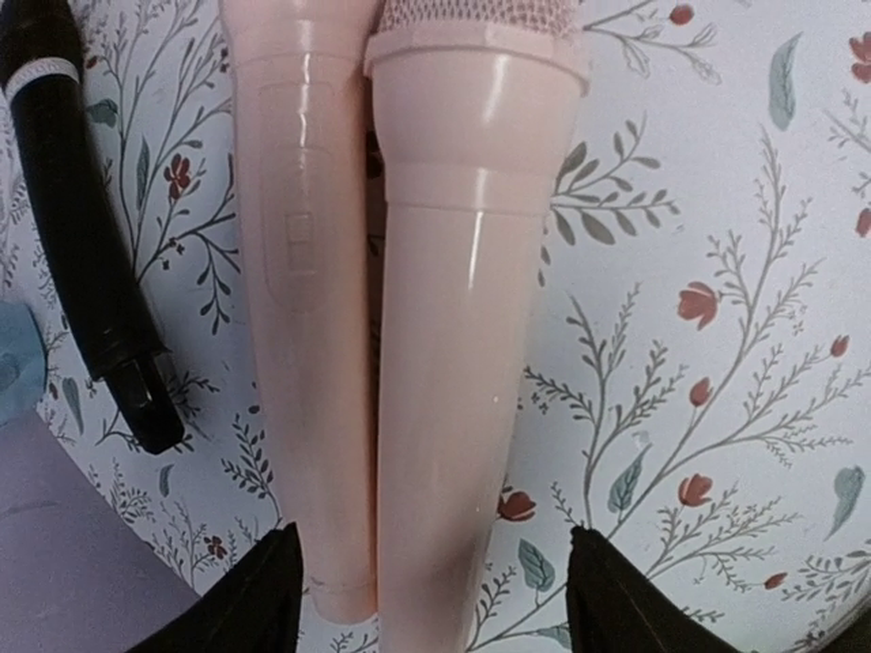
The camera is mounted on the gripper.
the laid-down microphone at pixel column 463, row 342 side-to-side offset (centimeters; use signs: + is right):
0.6
the laid-down microphone at pixel column 463, row 342 camera range (centimeters):
9.5
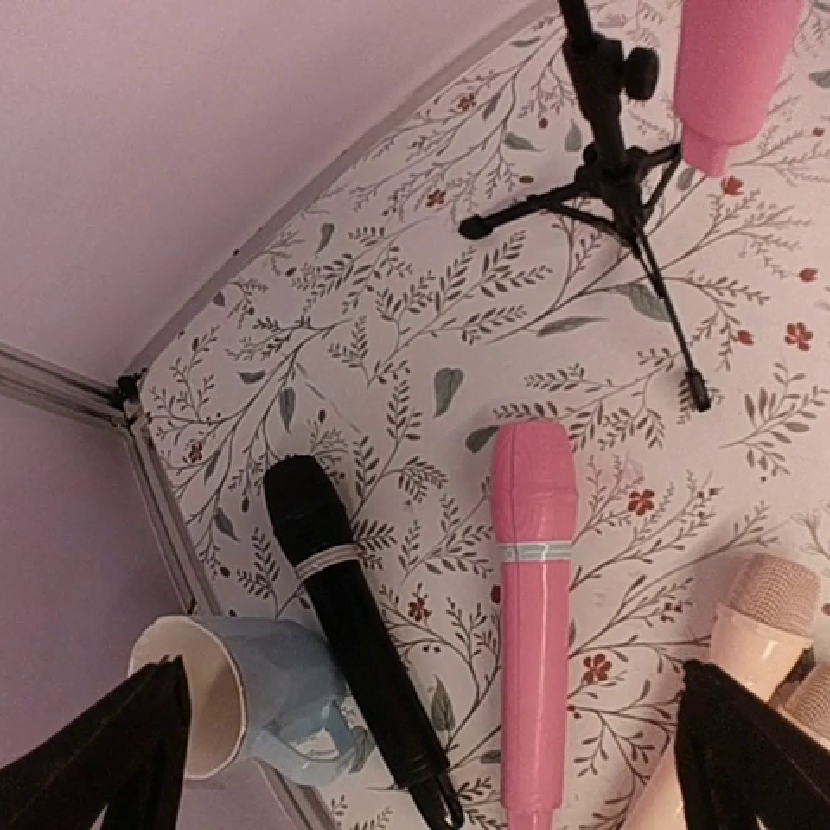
the black mic at pixel column 346, row 623 side-to-side offset (centimeters; count right as positive):
-4.5
the black mic at pixel column 346, row 623 camera range (centimeters):
30.6
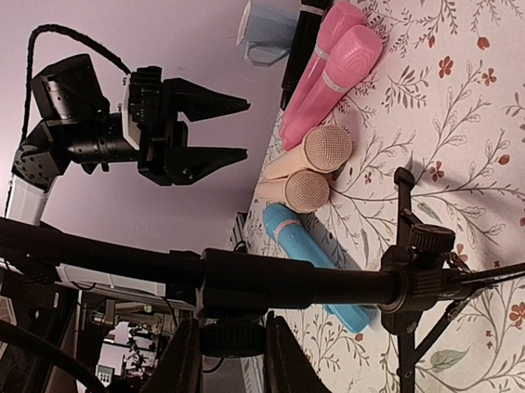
the black microphone at pixel column 310, row 23 side-to-side offset (centimeters; positive means right):
12.4
the black microphone at pixel column 310, row 23 camera range (centimeters):
43.2
